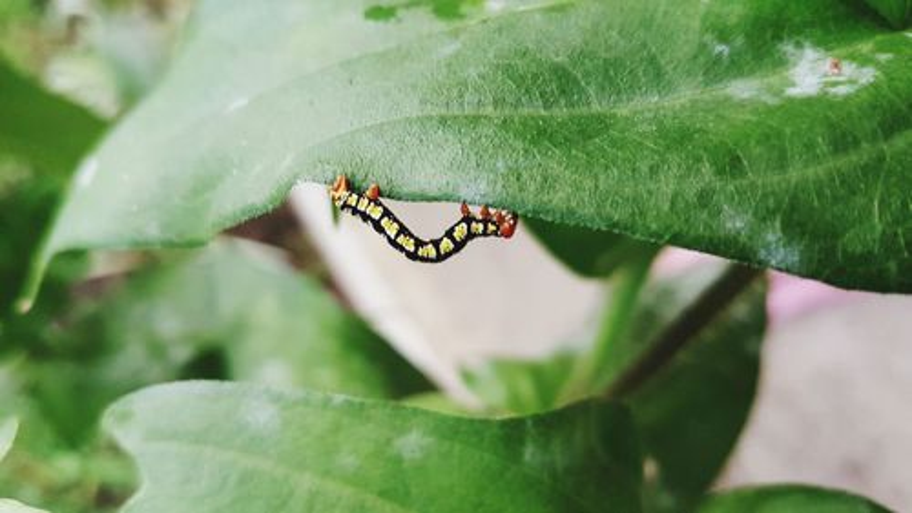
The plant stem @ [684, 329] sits 20 centimetres from the camera.
